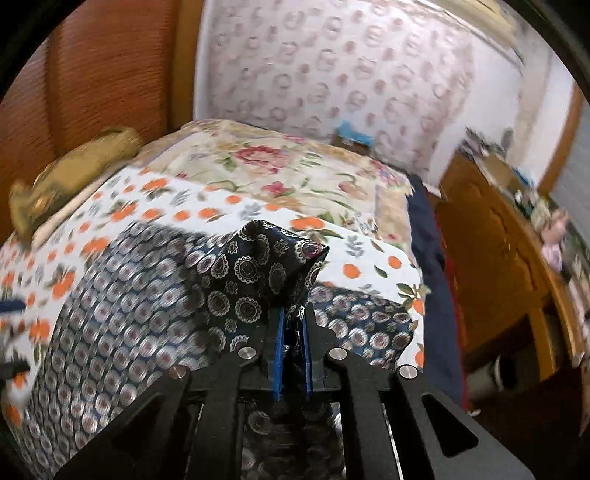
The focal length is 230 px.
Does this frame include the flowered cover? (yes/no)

Yes.

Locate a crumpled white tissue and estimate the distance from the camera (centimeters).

I can't answer that: there isn't a crumpled white tissue in the photo.

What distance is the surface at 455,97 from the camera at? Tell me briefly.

Roughly 110.7 cm.

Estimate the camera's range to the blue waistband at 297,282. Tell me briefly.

This photo doesn't show any blue waistband.

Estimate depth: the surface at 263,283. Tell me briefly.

Estimated at 12.6 cm.

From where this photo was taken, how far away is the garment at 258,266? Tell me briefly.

I'd say 12.8 cm.

